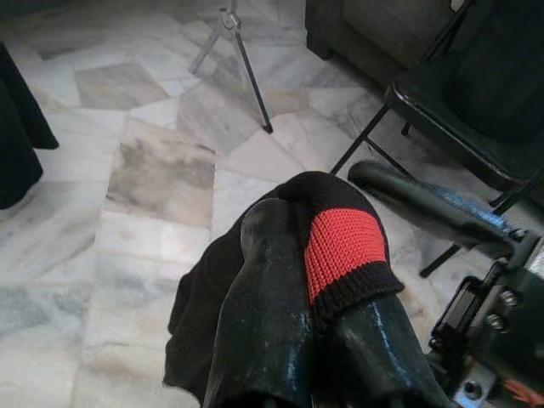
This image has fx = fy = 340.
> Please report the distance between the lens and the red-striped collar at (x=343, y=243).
6.7 cm from the camera.
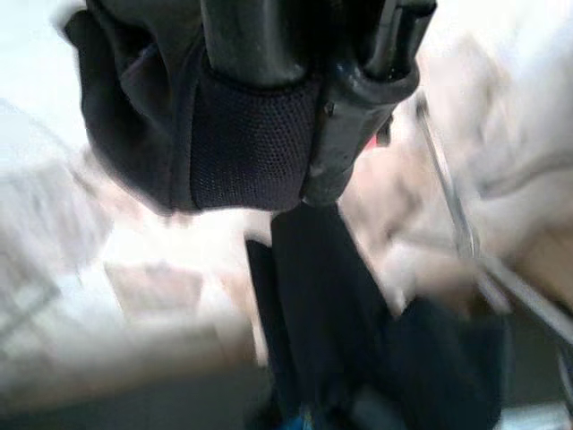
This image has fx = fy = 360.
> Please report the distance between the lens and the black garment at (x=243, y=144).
6.7 cm from the camera.
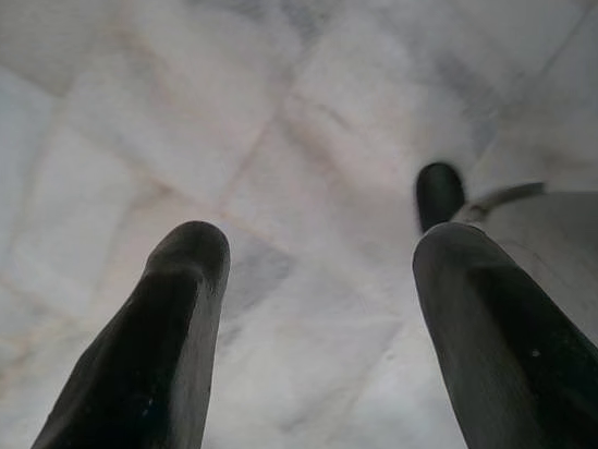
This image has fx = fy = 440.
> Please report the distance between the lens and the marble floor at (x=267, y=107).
59.8 cm from the camera.
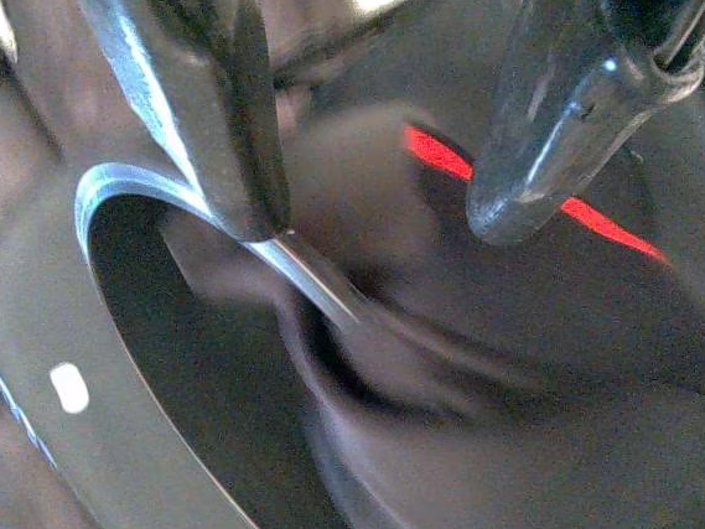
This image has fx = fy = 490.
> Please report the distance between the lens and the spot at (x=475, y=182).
9.9 cm from the camera.
